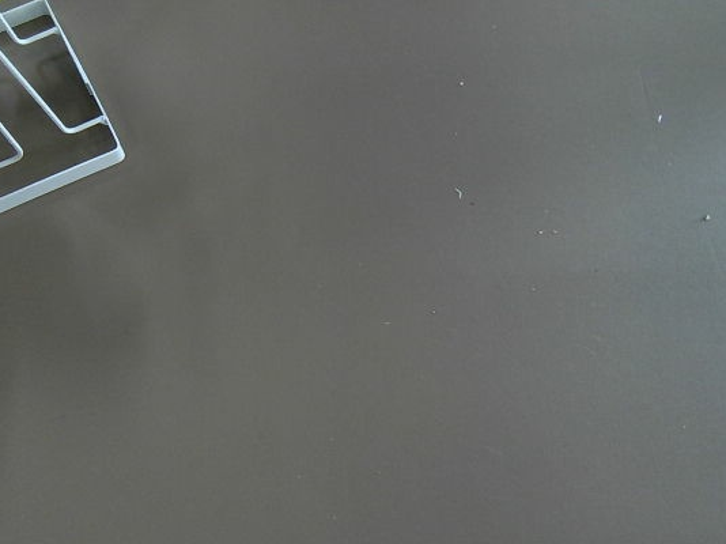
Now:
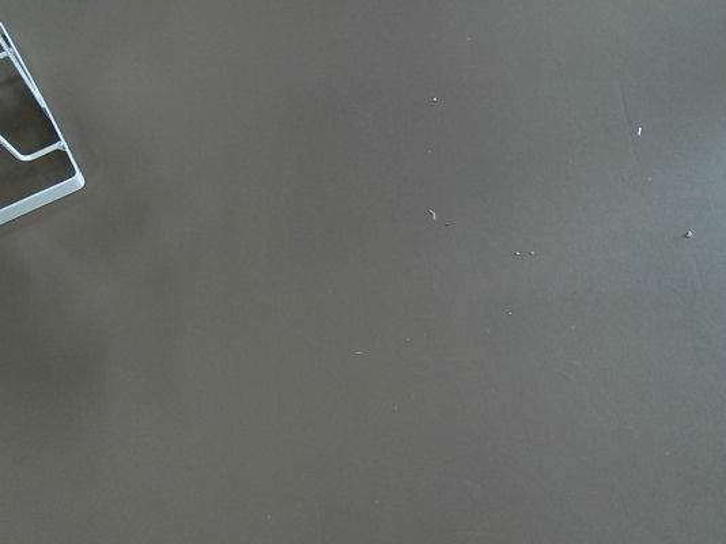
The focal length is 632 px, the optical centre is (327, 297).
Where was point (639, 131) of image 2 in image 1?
[659, 118]
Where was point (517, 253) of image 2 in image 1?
[540, 232]
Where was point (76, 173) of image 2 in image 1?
[117, 146]
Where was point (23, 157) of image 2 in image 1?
[68, 129]
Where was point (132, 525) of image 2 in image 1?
[167, 481]
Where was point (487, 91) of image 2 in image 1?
[512, 77]
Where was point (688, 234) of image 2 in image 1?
[706, 218]
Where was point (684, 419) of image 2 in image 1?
[701, 395]
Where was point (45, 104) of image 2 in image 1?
[88, 80]
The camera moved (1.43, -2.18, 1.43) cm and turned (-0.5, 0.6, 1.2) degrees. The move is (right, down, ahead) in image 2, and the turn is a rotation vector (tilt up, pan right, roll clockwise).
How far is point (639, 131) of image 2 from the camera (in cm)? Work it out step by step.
Match in image 1: (659, 118)
Lens distortion: small
Corrected for the turn = (659, 118) rotated by (0.5, -0.6, -1.2) degrees = (648, 106)
Parallax in y = 106 - 131 = -25 px
Pixels from centre = 106 - 297 = -191 px
Depth = (focal length * move down - pixels from centre * move ahead) / parallax = (632 * (-2.18) - (-191) * 1.43) / (-25) = (-1377.76 - (-273.13)) / (-25) = -1104.63 / (-25) = 44.2 cm
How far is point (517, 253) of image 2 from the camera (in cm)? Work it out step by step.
Match in image 1: (540, 232)
Lens distortion: small
Corrected for the turn = (540, 232) rotated by (0.5, -0.6, -1.2) degrees = (531, 222)
Parallax in y = 222 - 253 = -31 px
Pixels from centre = 222 - 297 = -75 px
Depth = (focal length * move down - pixels from centre * move ahead) / parallax = (632 * (-2.18) - (-75) * 1.43) / (-31) = (-1377.76 - (-107.25)) / (-31) = -1270.51 / (-31) = 41.0 cm
